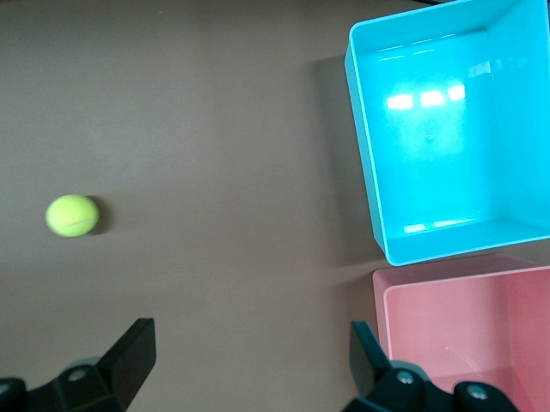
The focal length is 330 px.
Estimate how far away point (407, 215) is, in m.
0.541
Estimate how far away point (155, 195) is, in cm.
54.7
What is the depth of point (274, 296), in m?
0.561
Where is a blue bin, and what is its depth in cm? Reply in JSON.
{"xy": [378, 198], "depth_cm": 44.4}
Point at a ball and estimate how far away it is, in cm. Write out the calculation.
Pixel: (72, 215)
Edge pixels: (72, 195), (72, 237)
Size in the image = 237 - 195 = 42 px
Real size ~ 6.6 cm
Distance from the camera = focal length * real size / size in the image = 330 * 6.6 / 42 = 51.9 cm
